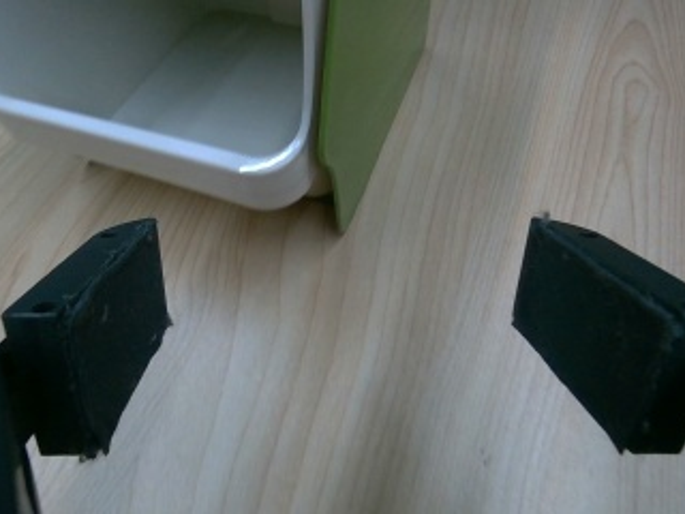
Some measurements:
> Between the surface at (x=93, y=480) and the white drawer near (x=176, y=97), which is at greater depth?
the white drawer near (x=176, y=97)
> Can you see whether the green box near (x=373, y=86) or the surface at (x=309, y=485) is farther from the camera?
the green box near (x=373, y=86)
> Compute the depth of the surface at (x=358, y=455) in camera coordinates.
15.4 centimeters
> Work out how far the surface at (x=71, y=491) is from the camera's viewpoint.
14.9 centimeters
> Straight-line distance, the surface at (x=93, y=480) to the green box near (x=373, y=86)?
17.7 centimeters
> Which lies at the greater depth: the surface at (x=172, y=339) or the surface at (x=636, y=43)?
the surface at (x=636, y=43)
